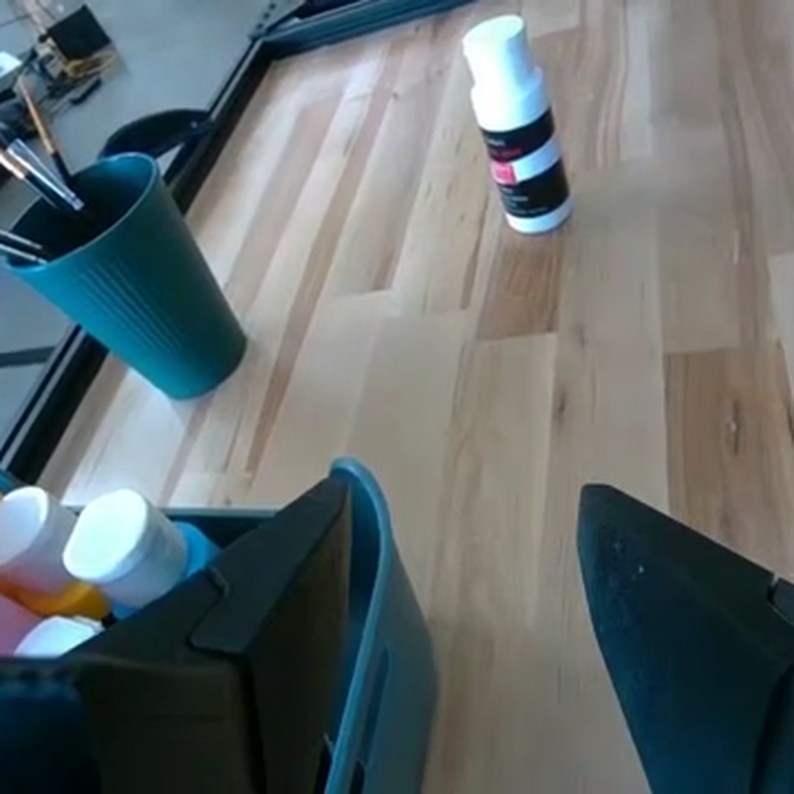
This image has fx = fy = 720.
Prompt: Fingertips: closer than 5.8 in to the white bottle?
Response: no

